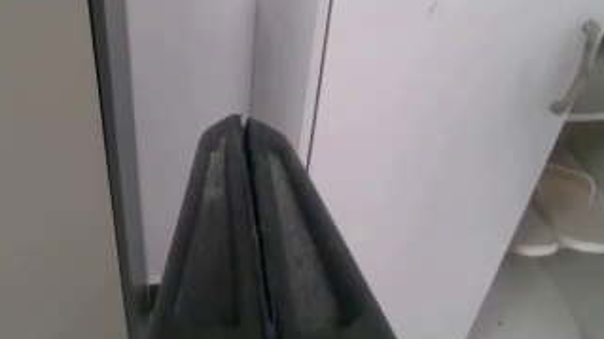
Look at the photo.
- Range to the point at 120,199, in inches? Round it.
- Somewhere near 25 in.
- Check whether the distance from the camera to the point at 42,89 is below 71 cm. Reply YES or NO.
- YES
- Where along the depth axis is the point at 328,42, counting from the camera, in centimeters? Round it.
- Estimated at 57 cm.
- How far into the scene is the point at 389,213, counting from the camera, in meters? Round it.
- It's roughly 0.74 m from the lens.
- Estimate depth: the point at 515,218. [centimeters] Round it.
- Its depth is about 77 cm.
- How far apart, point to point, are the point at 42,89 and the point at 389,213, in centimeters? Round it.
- Around 41 cm, point to point.
